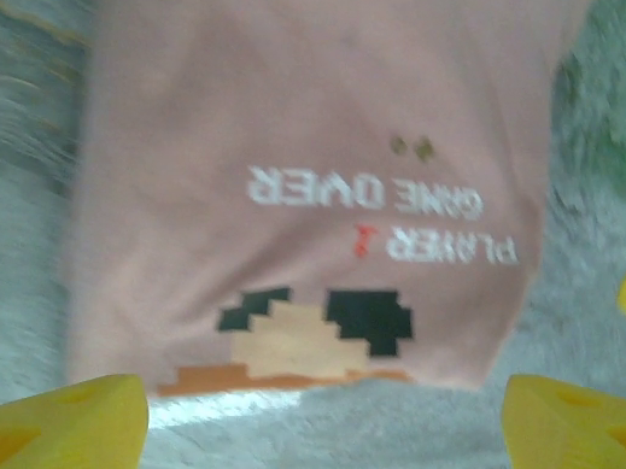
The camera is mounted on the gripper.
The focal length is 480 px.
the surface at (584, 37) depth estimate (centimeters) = 30
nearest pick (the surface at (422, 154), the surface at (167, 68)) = surface at (167, 68)
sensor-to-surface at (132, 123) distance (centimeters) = 15
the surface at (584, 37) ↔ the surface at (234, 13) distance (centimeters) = 26
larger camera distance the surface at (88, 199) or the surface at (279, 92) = surface at (279, 92)
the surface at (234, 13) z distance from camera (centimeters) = 16
